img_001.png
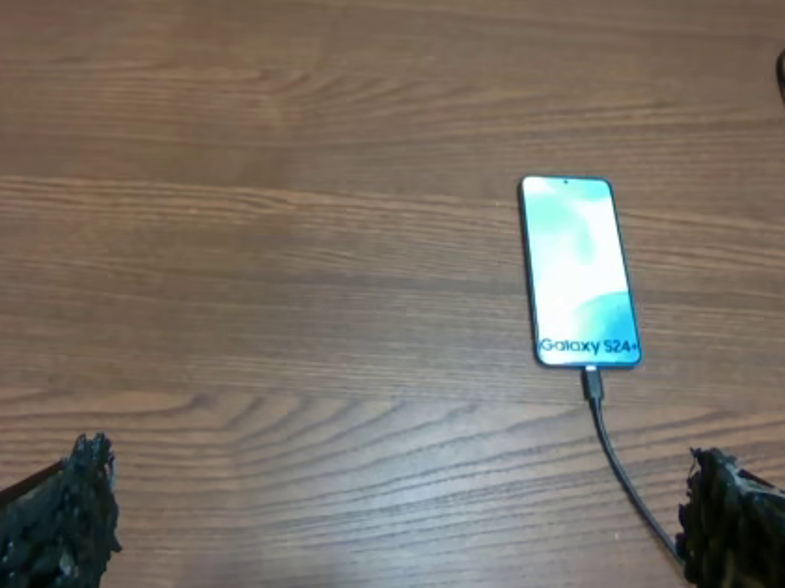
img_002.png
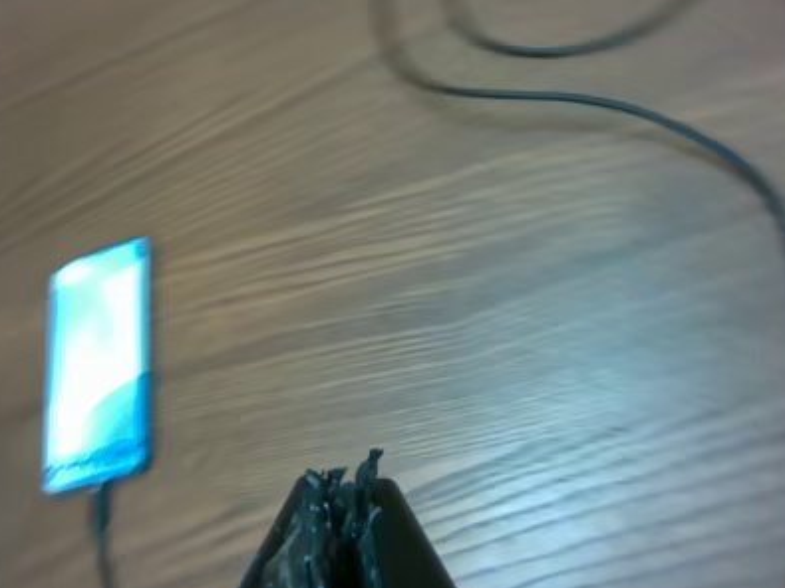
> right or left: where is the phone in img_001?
Right.
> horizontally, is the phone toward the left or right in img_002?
Left.
